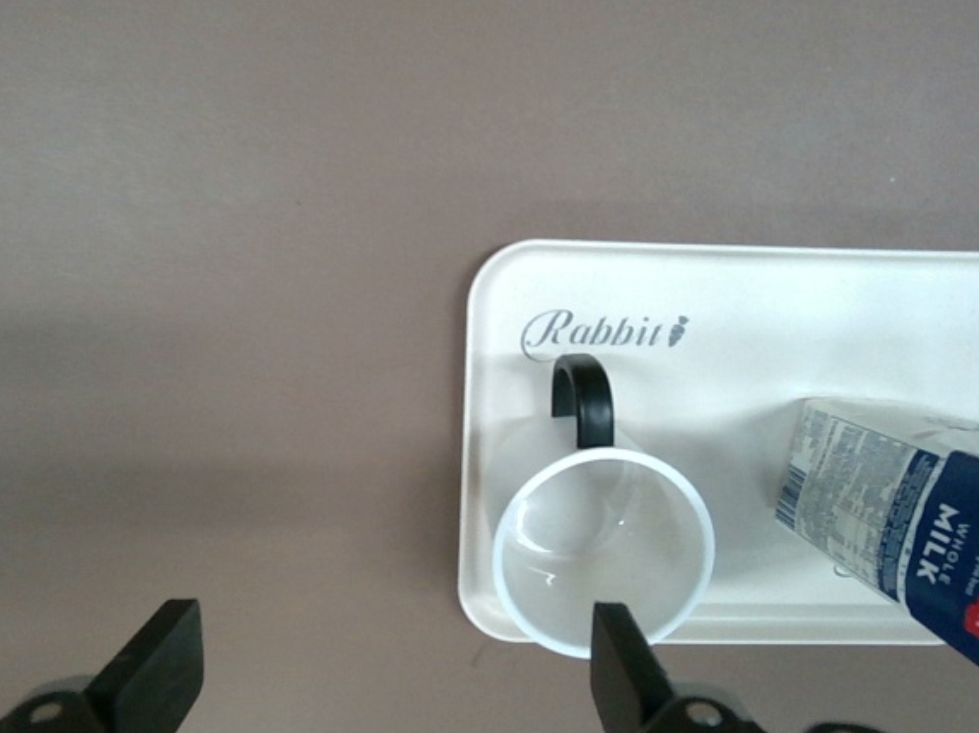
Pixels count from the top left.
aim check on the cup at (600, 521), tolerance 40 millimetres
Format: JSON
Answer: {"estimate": false}
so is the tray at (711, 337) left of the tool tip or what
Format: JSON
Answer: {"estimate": false}
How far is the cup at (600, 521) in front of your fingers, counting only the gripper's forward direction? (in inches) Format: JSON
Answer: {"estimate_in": 8.0}
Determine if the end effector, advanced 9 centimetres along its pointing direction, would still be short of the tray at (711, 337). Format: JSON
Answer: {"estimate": true}
